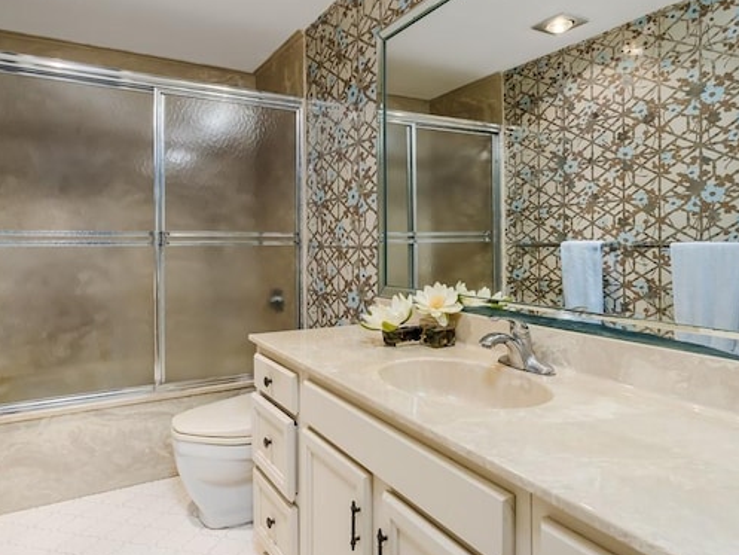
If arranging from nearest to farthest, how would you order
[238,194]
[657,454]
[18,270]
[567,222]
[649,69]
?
[657,454] < [649,69] < [567,222] < [18,270] < [238,194]

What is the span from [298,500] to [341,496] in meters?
0.31

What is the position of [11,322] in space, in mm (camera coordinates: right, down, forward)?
(-1541, 192, 1992)

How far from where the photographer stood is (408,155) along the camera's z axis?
1883mm

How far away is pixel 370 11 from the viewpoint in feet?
6.67

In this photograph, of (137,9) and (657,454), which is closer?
(657,454)

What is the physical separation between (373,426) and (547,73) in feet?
3.43

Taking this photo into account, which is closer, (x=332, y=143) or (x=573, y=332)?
(x=573, y=332)

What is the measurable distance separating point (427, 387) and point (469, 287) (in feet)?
1.29

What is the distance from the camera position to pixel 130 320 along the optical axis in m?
2.26

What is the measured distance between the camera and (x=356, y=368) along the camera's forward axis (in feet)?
4.11

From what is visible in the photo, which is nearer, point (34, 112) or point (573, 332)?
point (573, 332)

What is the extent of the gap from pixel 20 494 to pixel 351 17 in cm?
255

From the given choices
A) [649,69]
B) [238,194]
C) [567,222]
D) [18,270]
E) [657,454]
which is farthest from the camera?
[238,194]

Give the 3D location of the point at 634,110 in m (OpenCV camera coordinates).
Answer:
(0.60, -0.38, 1.11)

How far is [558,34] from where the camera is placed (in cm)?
130

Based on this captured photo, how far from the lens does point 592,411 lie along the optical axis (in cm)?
94

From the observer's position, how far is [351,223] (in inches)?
86.2

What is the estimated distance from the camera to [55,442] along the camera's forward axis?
2.07 meters

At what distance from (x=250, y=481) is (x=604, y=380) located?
1405 mm

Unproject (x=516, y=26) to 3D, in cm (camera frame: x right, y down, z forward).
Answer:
(43, -73, 142)

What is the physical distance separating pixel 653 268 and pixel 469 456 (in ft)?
2.14

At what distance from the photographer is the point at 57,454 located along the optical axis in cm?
208
